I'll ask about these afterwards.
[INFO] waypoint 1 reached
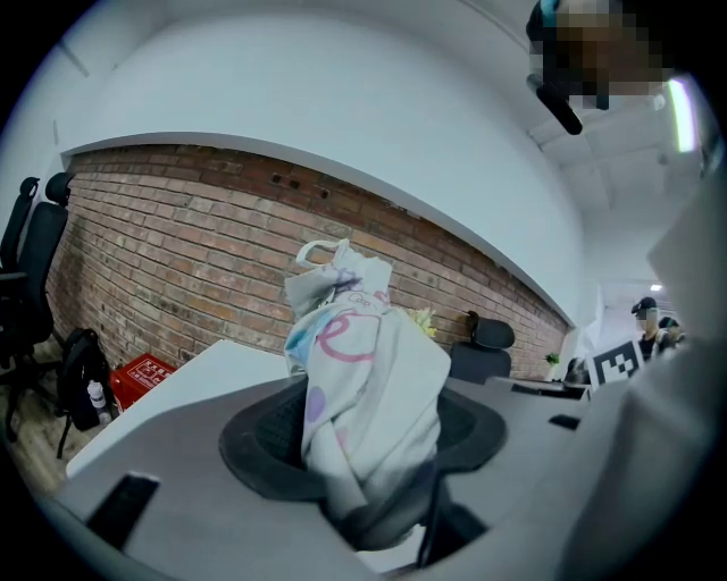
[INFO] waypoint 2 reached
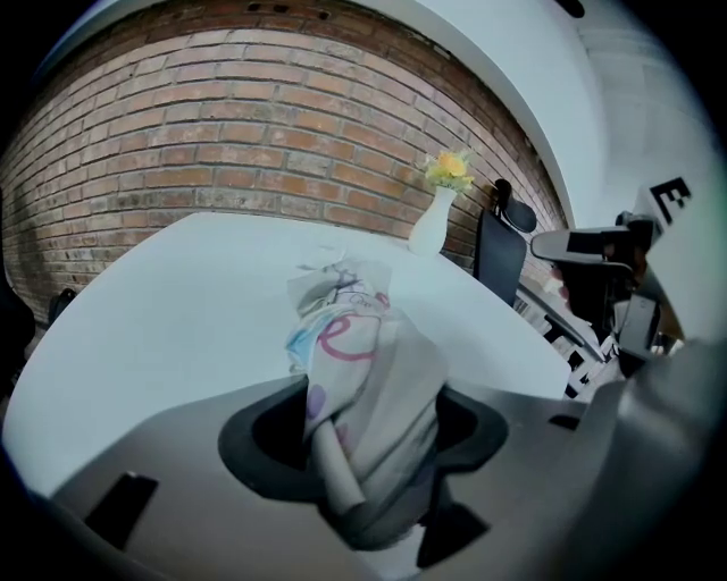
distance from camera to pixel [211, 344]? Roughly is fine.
It's 12 cm away.
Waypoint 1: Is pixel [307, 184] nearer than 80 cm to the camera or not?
yes
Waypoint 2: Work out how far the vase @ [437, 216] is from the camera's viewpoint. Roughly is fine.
Depth: 43 cm.
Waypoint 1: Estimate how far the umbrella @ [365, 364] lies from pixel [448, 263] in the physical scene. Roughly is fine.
Somewhere around 80 cm.
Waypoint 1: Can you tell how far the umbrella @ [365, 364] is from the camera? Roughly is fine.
7 cm or so.
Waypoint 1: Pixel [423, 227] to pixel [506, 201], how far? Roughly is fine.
Roughly 50 cm in a straight line.
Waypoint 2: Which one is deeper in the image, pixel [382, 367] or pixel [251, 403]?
Probably pixel [382, 367].
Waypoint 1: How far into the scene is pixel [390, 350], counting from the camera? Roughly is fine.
That's 8 cm.
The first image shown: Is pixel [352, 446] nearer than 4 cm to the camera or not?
no
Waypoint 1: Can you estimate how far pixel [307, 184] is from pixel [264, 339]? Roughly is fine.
Roughly 61 cm in a straight line.
